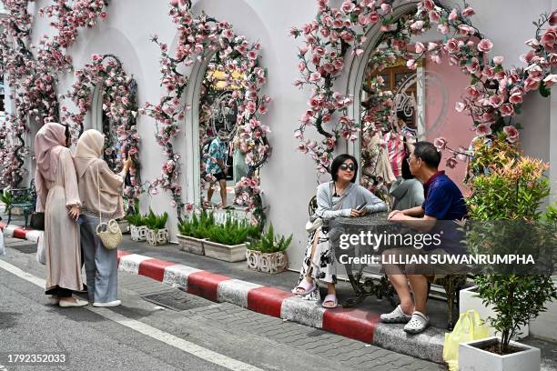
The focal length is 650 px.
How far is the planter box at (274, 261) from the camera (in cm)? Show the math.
Edges: (260, 262), (288, 262)
Actual size ≈ 32.9 cm
Apparent size = 288 - 260 = 28 px
Distance from the camera = focal length * actual size / apparent size = 650 * 32.9 / 28 = 763.8 cm
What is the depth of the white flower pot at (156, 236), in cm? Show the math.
Edges: (145, 236), (169, 236)
Actual size ≈ 34.8 cm
Apparent size = 169 - 145 = 24 px
Distance from the camera = focal length * actual size / apparent size = 650 * 34.8 / 24 = 942.5 cm
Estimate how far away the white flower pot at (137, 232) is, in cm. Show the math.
Edges: (129, 228), (147, 228)
Actual size ≈ 27.0 cm
Apparent size = 147 - 129 = 18 px
Distance from the camera = focal length * actual size / apparent size = 650 * 27.0 / 18 = 975.0 cm
